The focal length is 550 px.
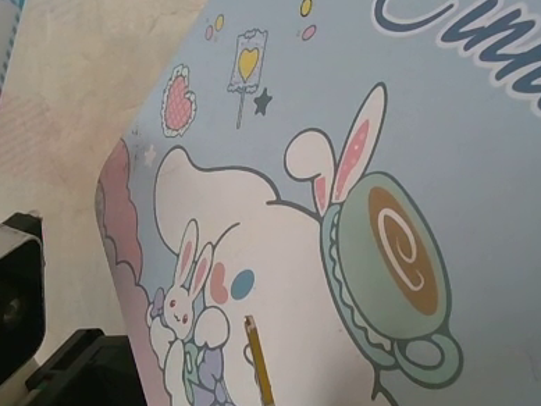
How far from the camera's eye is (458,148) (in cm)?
8.7

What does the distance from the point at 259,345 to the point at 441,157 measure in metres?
0.05

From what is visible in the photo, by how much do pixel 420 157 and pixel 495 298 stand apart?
0.087ft

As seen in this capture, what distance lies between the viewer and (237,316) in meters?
0.12

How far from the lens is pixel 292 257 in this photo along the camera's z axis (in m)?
0.11

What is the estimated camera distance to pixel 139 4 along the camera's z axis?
34.2 centimetres

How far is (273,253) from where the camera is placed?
0.11 metres

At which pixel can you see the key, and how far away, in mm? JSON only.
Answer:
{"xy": [262, 370], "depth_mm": 106}

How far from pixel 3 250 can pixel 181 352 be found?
53 mm

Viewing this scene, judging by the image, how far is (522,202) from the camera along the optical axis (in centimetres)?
7.8

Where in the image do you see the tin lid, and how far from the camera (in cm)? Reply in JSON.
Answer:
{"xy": [531, 189], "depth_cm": 7.8}

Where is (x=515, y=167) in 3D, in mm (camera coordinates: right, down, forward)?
(36, -5, 80)

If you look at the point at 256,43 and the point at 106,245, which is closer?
the point at 256,43

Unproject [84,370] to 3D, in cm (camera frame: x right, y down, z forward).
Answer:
(-6.3, 5.7, 18.0)

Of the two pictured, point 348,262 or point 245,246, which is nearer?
point 348,262

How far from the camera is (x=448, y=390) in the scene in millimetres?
81

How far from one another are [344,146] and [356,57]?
0.02m

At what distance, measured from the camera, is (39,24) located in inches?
18.42

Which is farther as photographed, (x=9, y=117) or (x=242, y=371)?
(x=9, y=117)
